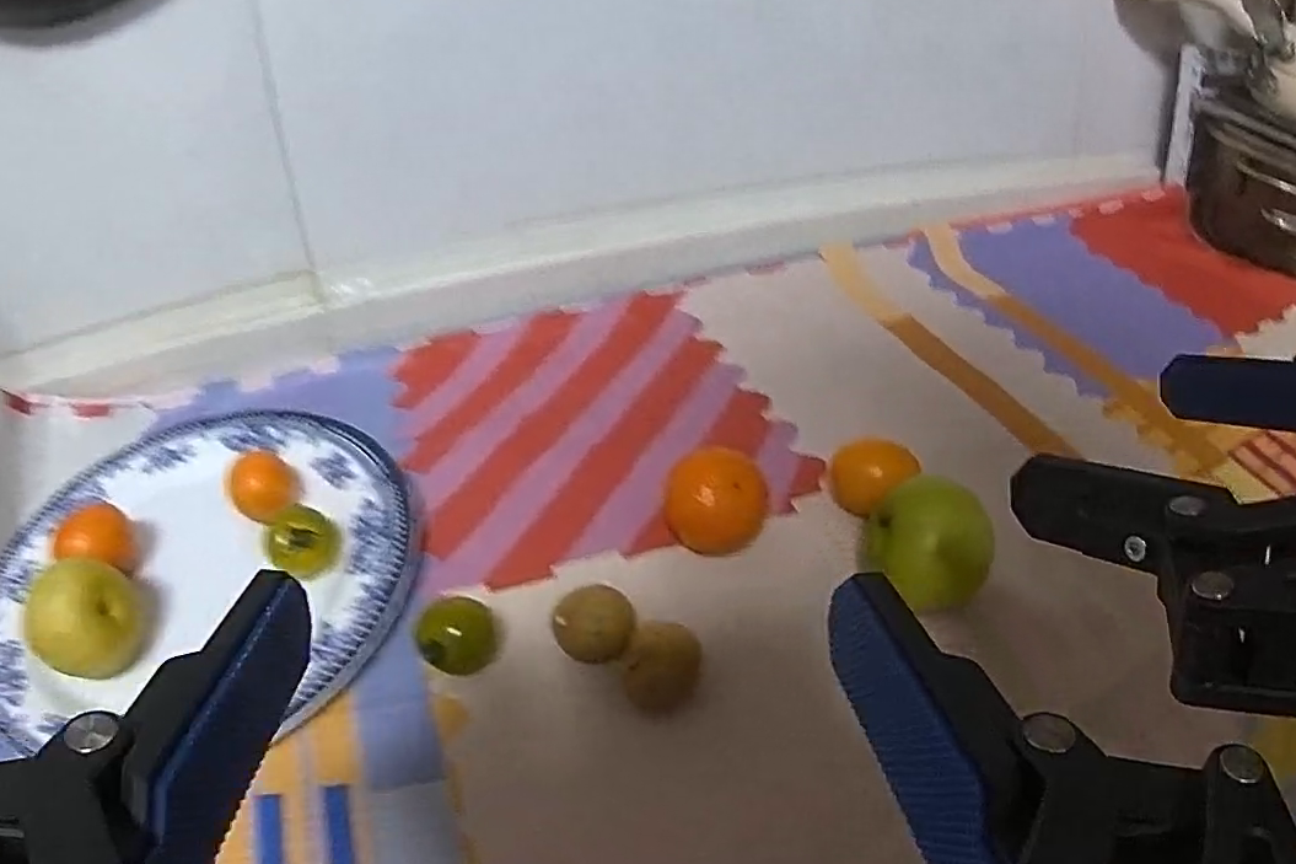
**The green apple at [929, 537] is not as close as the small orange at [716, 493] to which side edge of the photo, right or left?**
left

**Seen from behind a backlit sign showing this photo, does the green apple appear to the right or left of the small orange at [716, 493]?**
left

